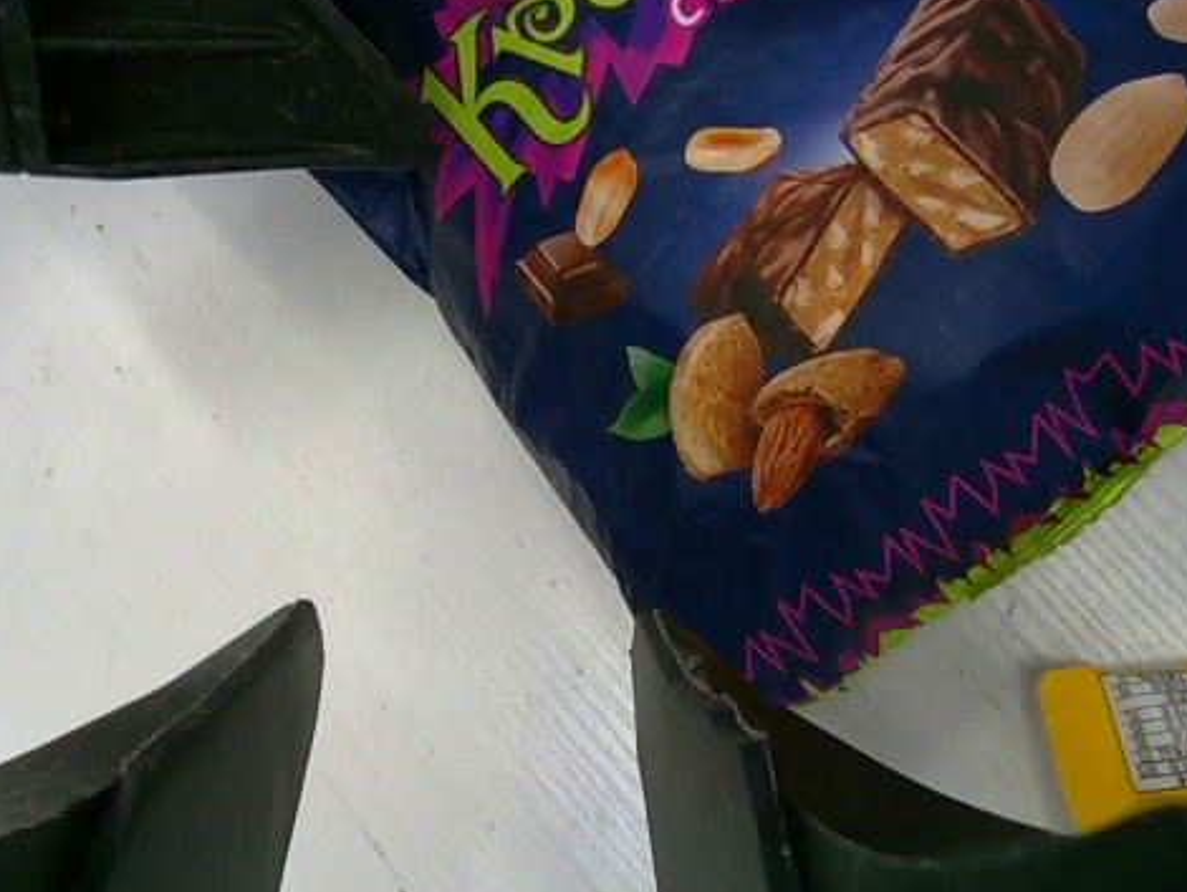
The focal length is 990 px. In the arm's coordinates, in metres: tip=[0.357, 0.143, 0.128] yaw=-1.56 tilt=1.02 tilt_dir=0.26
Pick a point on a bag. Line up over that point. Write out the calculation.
Bag: at (844, 231)
Spot straight below the gripper: (653, 621)
Offset right in the picture ~ 0.052 m
Offset up in the picture ~ 0.072 m
Picture right, in the arm's axes = (cos(yaw), sin(yaw)) = (cos(-1.56), sin(-1.56)) = (0.011, -1.000)
Picture up, in the arm's axes = (-sin(yaw), cos(yaw)) = (1.000, 0.011)
Move = offset right * picture right + offset up * picture up = 0.052 * (0.011, -1.000) + 0.072 * (1.000, 0.011) = (0.073, -0.051) m
New position = tip + move = (0.357, 0.143) + (0.073, -0.051) = (0.430, 0.092) m
Distance to move = sqrt(0.073**2 + (-0.051)**2) = 0.089 m
Already lined up (within 0.02 m)? 0.089 >= 0.02, so no
